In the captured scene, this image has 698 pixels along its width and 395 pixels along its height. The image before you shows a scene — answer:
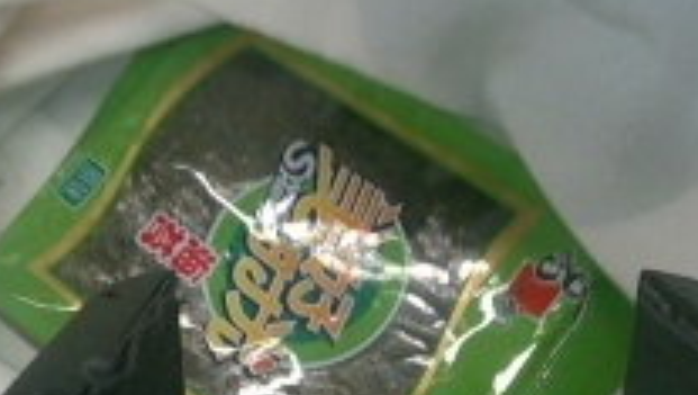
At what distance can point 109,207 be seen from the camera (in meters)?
0.186

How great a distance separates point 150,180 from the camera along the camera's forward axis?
0.619ft

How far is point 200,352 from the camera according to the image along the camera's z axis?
171mm

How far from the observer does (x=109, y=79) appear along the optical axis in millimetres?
228

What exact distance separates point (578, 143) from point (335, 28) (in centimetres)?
6.2

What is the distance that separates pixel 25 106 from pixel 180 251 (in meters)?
0.077

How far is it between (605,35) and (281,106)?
8.5 cm

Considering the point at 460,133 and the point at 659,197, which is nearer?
the point at 659,197

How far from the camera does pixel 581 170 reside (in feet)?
0.527

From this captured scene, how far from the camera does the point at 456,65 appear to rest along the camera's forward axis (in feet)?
0.562

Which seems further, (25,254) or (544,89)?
(25,254)

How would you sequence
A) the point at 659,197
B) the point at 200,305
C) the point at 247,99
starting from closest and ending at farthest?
the point at 659,197 < the point at 200,305 < the point at 247,99

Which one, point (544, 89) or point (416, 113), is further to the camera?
point (416, 113)

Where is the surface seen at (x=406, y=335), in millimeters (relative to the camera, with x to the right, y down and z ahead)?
(13, 32, 168)

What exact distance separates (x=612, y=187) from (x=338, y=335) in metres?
0.069

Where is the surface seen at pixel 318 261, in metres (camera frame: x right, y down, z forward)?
(-0.007, 0.016, 0.178)

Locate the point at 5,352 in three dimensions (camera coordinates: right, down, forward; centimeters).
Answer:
(-8.7, 3.9, 18.2)

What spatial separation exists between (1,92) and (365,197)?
0.105m

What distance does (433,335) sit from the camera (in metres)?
0.167

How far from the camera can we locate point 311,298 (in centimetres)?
17.4

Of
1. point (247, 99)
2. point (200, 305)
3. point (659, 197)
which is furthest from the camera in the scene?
point (247, 99)

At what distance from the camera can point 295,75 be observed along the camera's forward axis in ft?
0.649

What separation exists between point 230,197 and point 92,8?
0.060 m
